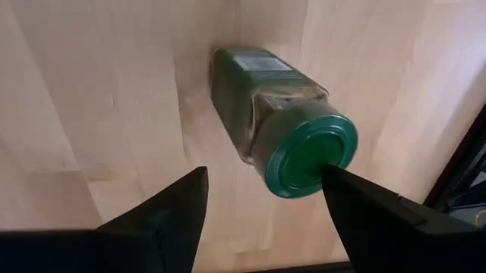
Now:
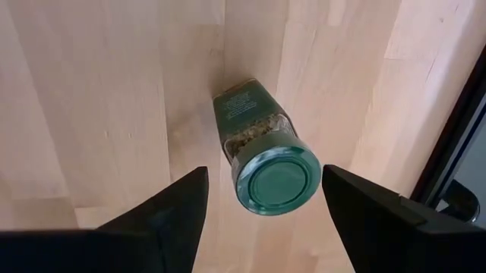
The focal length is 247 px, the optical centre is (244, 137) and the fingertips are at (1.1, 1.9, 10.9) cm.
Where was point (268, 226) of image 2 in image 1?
[288, 205]
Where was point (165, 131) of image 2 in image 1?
[176, 97]
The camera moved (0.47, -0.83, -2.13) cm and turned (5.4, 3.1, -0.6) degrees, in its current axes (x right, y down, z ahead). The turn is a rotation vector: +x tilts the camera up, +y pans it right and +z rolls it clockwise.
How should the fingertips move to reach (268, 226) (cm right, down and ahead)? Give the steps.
Same point in image 1: (288, 205)
Lens distortion: small
Corrected for the turn = (288, 205) rotated by (-5.4, -3.1, 0.6) degrees = (275, 231)
Disparity in x = 275 - 268 = 7 px, too small to triangulate
Depth by eye ≈ 29.6 cm
Right of the camera = (x - centre x) * depth / focal length = (268 - 244) * 29.6 / 247 = 2.9 cm
Down from the camera = (y - centre y) * depth / focal length = (226 - 137) * 29.6 / 247 = 10.7 cm
From the fingertips = (right, down, depth) - fingertips = (2.9, 10.7, 29.6) - (1.1, 1.9, 10.9) = (1.8, 8.8, 18.7) cm
If I closed now, would that point be between the fingertips? no
